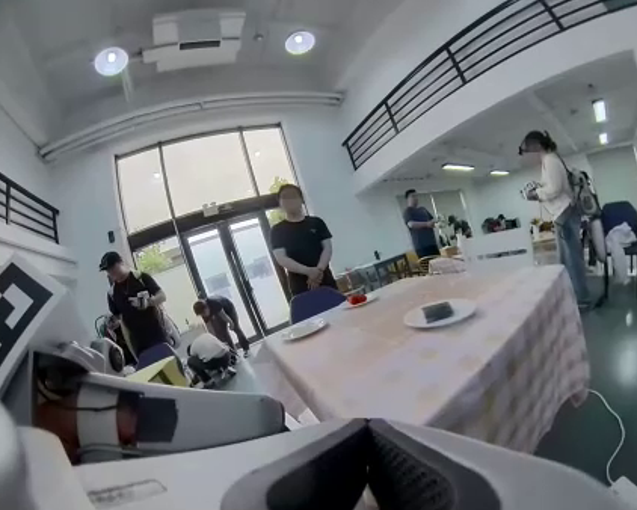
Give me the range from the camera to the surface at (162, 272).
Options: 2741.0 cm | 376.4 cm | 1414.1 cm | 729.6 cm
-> 376.4 cm
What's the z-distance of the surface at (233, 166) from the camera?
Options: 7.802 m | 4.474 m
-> 4.474 m
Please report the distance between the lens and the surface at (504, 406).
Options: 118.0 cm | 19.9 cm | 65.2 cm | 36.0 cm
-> 19.9 cm
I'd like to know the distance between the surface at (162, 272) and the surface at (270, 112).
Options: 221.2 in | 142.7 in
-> 142.7 in
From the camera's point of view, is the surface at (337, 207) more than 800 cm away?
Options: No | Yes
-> No
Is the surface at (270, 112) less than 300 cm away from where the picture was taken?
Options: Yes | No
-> No
